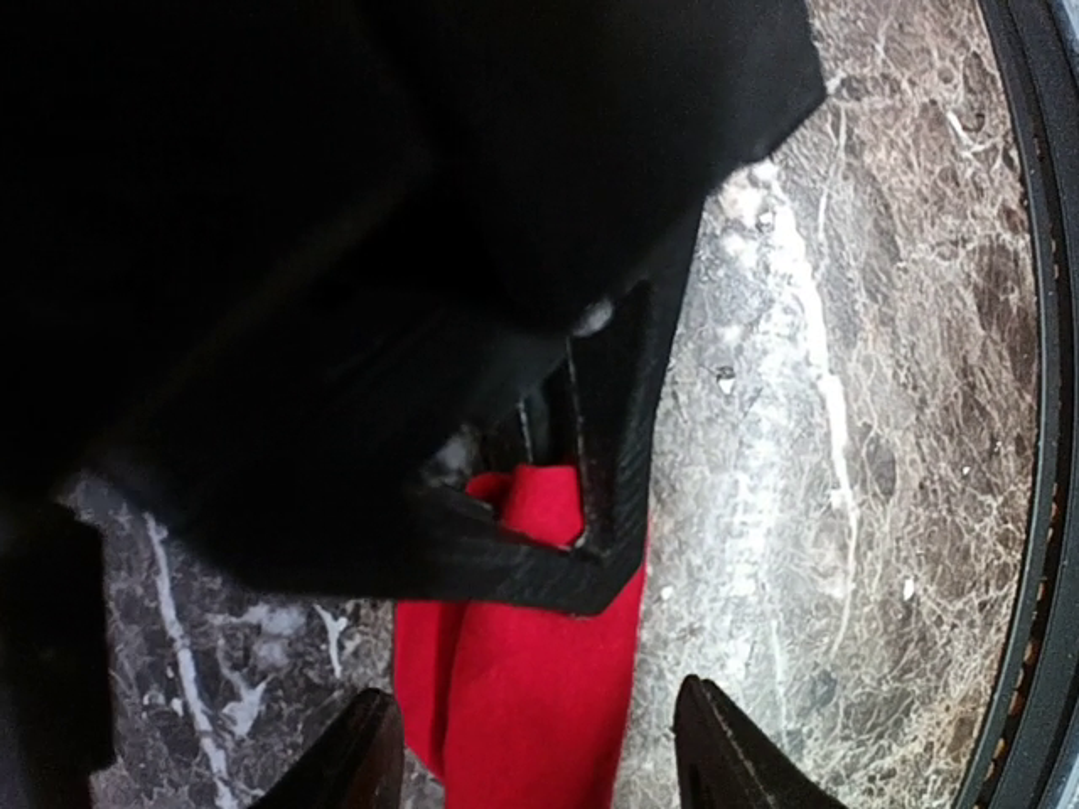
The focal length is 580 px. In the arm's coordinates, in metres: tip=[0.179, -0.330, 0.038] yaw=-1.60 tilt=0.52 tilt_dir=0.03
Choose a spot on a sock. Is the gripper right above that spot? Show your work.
Sock: pixel (523, 675)
Going straight down, the gripper lands at: (539, 696)
Offset right in the picture ≈ -0.003 m
Offset up in the picture ≈ 0.005 m
Picture right, in the arm's axes = (cos(yaw), sin(yaw)) = (cos(-1.60), sin(-1.60)) = (-0.029, -1.000)
Picture up, in the arm's axes = (-sin(yaw), cos(yaw)) = (1.000, -0.029)
Move = offset right · picture right + offset up · picture up = -0.003 · (-0.029, -1.000) + 0.005 · (1.000, -0.029) = (0.005, 0.003) m
Goal = tip + move = (0.179, -0.330) + (0.005, 0.003) = (0.184, -0.327) m
Length of the move = √(0.005² + 0.003²) = 0.006 m
Lined up (within 0.02 m)? 0.006 < 0.02, so yes
